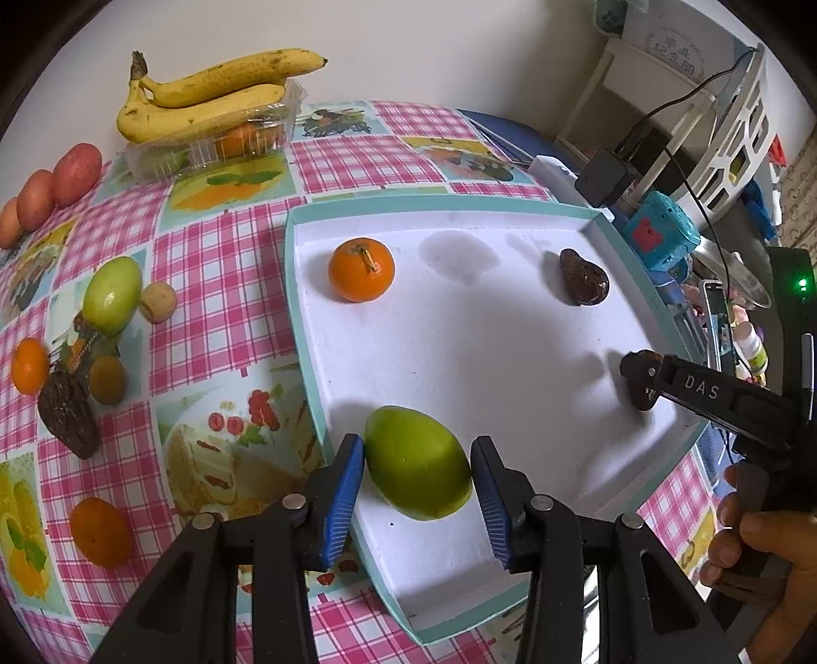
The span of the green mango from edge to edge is 4 centimetres.
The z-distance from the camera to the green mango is 10 centimetres.
